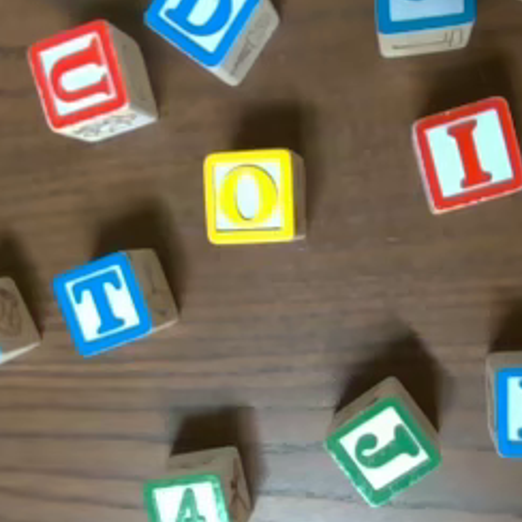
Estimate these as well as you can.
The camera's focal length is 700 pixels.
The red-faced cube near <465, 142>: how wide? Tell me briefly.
roughly 3.0 centimeters
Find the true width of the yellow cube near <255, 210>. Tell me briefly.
It's about 3.3 centimeters across.
